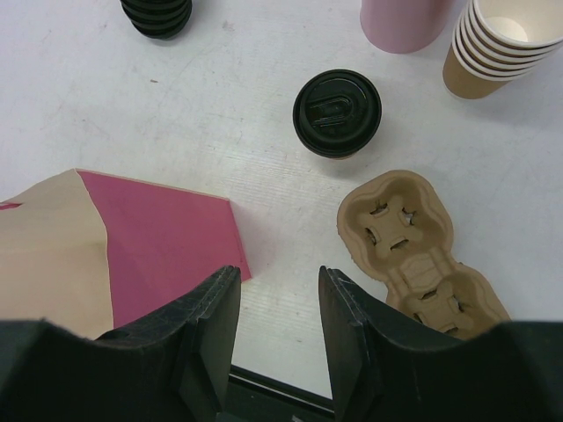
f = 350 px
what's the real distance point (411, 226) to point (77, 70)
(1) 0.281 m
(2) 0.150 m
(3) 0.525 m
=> (3)
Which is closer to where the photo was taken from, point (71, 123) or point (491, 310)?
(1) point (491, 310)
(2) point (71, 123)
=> (1)
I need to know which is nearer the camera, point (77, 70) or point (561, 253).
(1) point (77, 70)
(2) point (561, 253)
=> (2)
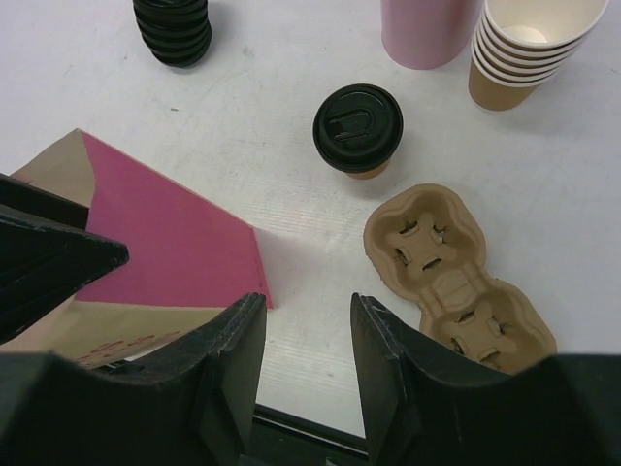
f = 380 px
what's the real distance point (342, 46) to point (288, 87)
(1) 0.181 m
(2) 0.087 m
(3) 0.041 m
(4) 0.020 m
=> (2)
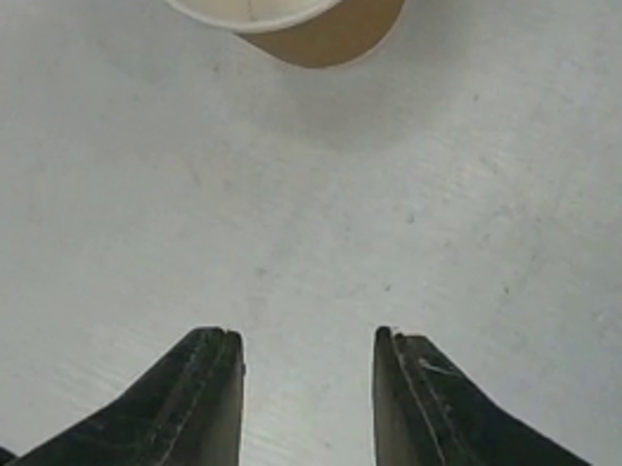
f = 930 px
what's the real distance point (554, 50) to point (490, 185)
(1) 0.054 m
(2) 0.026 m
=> (1)
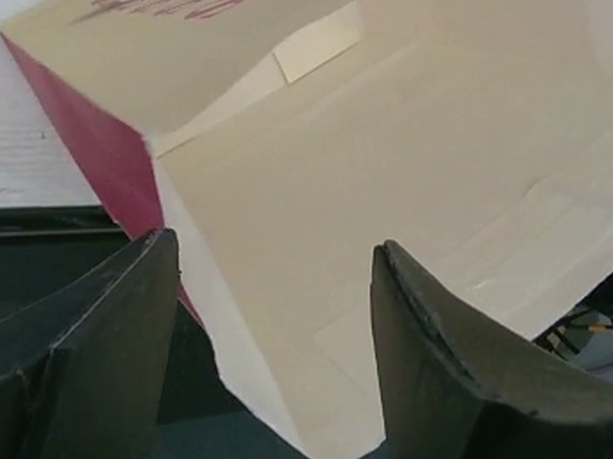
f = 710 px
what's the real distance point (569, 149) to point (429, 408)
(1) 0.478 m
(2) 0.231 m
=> (2)
